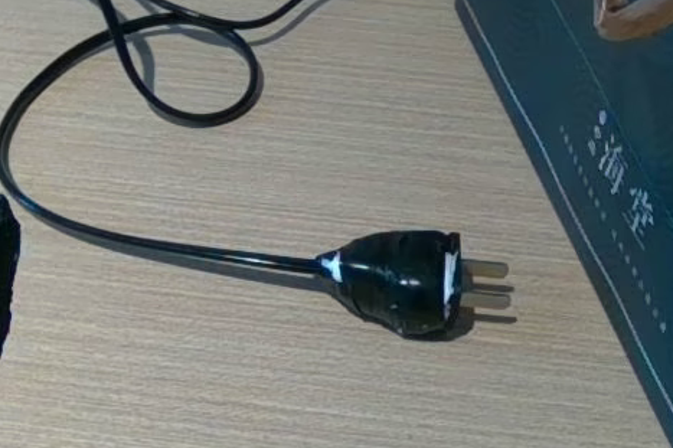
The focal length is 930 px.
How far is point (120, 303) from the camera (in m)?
0.300
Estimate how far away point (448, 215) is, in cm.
34.0
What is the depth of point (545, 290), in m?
0.318
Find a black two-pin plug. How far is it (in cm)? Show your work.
Position in the image: (402, 275)
Edge pixels: (412, 231), (412, 337)
Span in pixels = 337 − 231 = 106 px
True span ≈ 3.4 cm
Distance = focal length × true span / span in pixels = 930 × 3.4 / 106 = 29.8 cm
